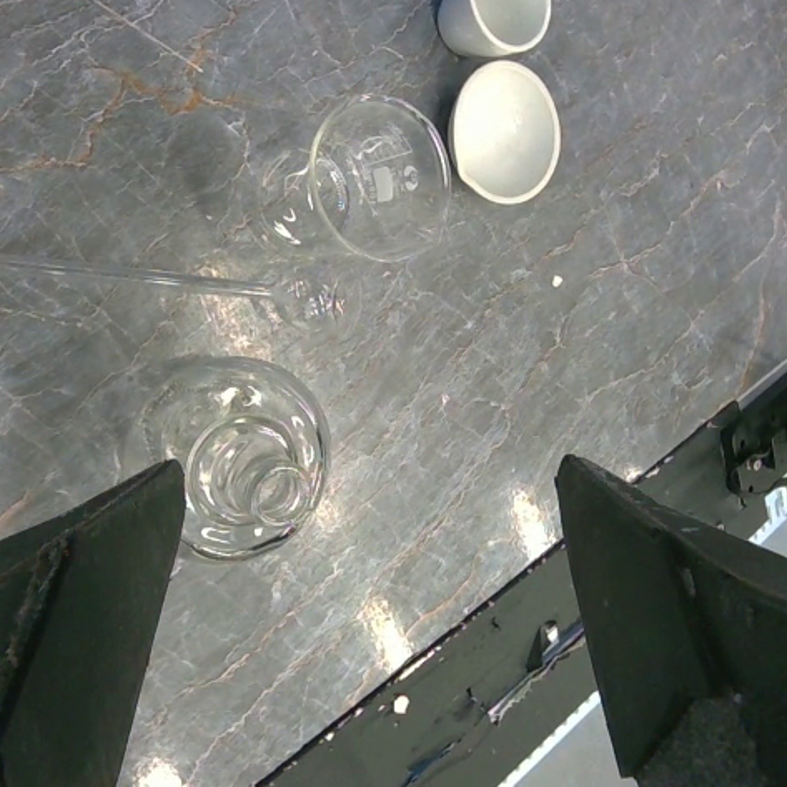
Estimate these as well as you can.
Distance from the claw tips to the white dish @ (506,122) is estimated at 9.3 inches.
